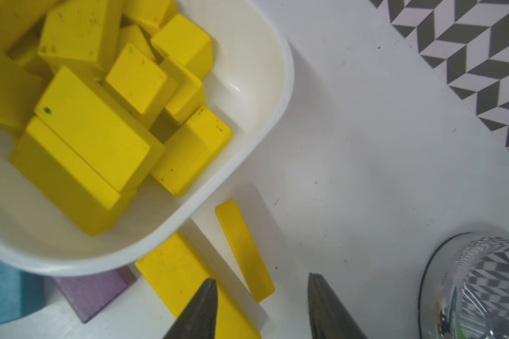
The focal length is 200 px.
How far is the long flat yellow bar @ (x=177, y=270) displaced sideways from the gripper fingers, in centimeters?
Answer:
Left 5.2 cm.
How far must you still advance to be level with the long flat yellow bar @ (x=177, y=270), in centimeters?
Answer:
2.9 cm.
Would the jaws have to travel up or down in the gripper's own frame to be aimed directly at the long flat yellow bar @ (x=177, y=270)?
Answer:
Down.
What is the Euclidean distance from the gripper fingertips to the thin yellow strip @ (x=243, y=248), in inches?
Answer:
1.8 in.
